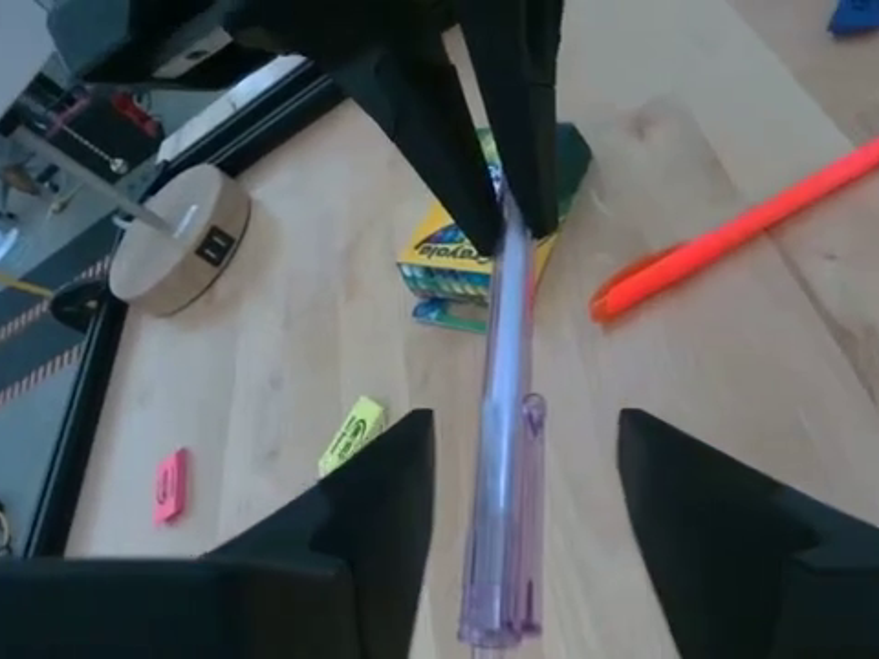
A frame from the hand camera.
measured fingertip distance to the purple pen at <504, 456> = 1.1 cm
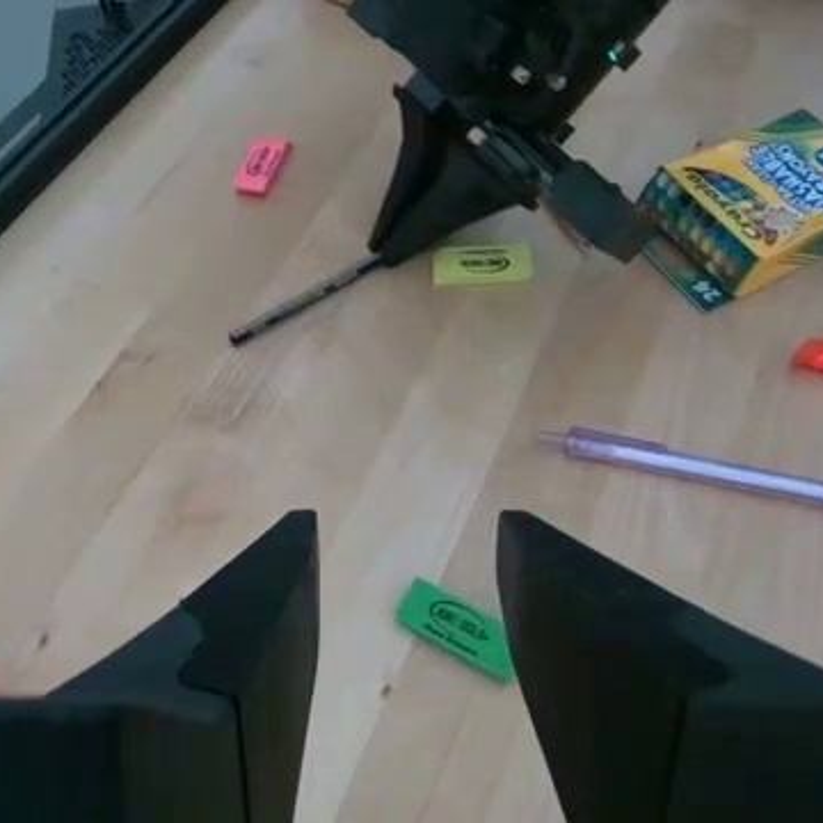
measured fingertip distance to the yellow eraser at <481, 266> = 29.2 cm
